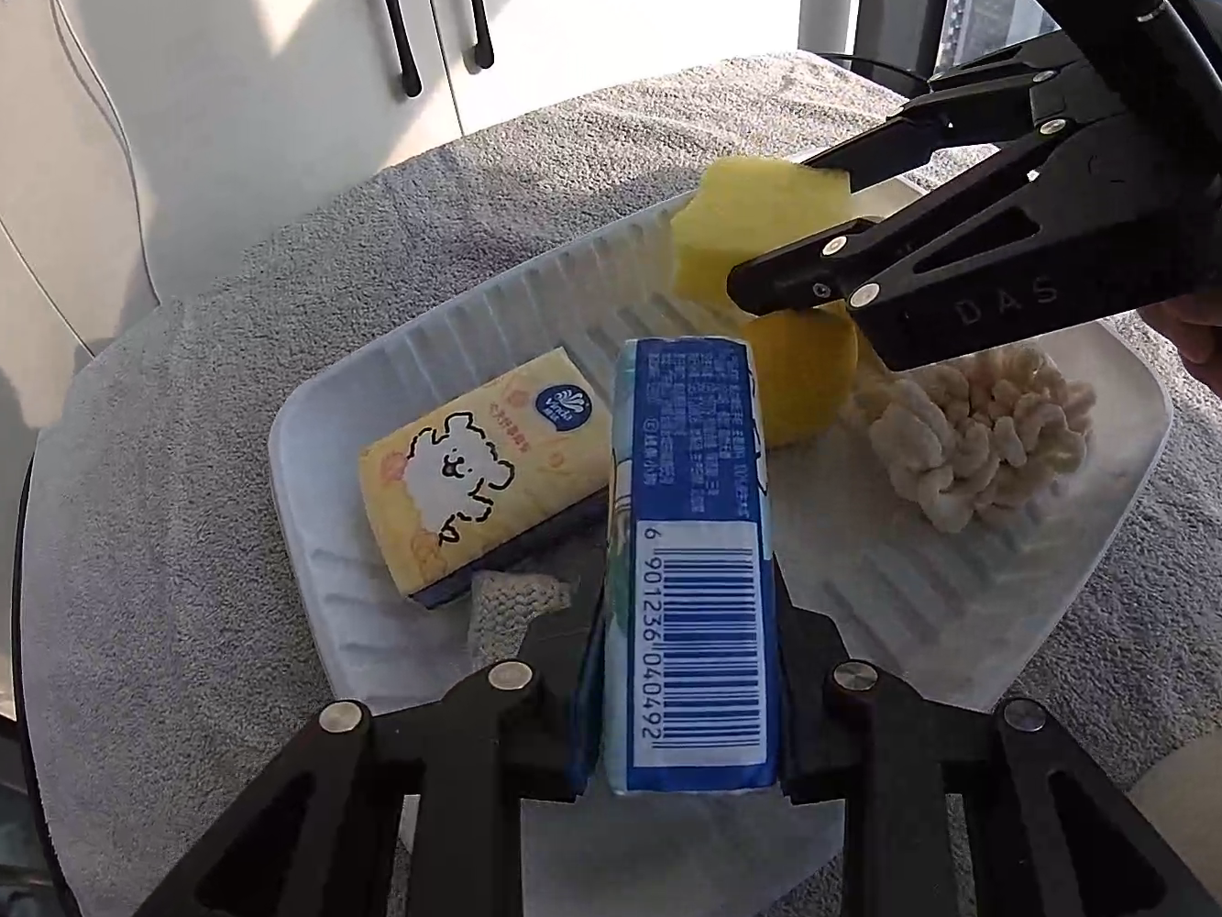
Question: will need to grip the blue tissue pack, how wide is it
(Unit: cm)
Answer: 2.4

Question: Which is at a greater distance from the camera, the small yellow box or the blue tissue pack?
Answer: small yellow box

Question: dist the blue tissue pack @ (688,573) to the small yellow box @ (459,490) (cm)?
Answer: 8.8

